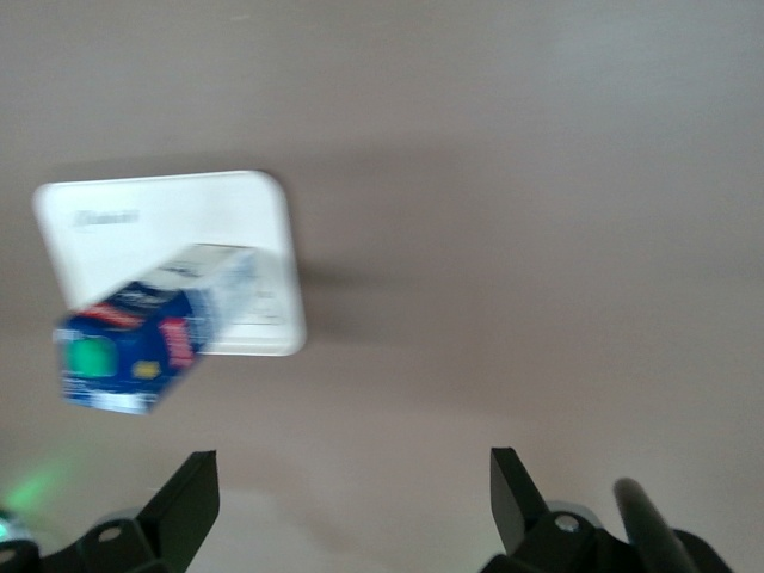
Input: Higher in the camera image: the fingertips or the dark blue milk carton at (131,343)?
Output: The dark blue milk carton at (131,343).
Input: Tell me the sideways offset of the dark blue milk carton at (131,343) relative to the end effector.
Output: 173 millimeters left.
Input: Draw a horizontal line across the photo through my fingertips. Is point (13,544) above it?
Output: No.
